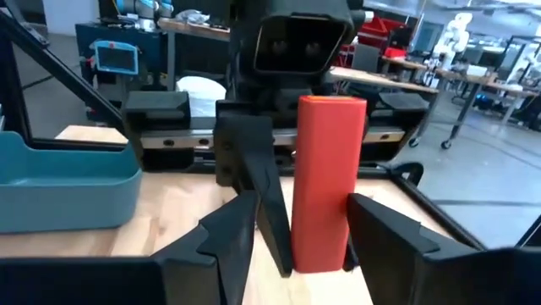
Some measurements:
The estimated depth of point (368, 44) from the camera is 14 feet.
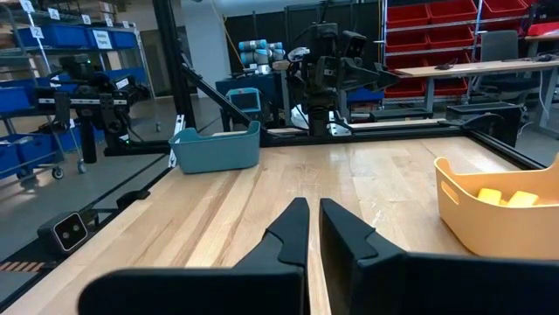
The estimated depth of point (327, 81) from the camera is 2 feet.
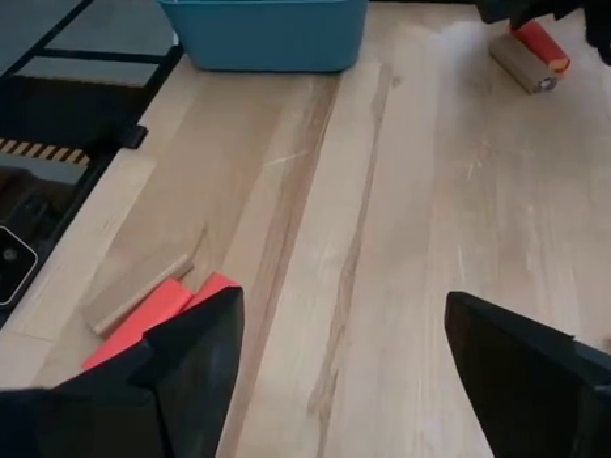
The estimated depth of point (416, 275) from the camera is 1 foot.
